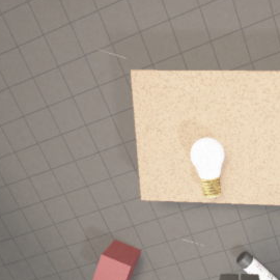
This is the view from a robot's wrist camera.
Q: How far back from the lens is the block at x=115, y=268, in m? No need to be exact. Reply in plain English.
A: Along the camera's viewing axis, the block at x=115, y=268 is 0.34 m out.
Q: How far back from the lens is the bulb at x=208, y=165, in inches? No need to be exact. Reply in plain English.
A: The z-distance from the camera to the bulb at x=208, y=165 is 10 in.
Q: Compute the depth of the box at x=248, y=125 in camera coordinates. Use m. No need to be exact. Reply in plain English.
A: Along the camera's viewing axis, the box at x=248, y=125 is 0.25 m out.
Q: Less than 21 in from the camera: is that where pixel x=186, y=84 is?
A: yes
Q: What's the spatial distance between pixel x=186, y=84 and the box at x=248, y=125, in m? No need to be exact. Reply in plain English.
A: The vector from pixel x=186, y=84 to the box at x=248, y=125 has a length of 0.06 m.
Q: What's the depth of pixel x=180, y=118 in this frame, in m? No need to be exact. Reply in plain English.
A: In this image, the depth of pixel x=180, y=118 is roughly 0.27 m.
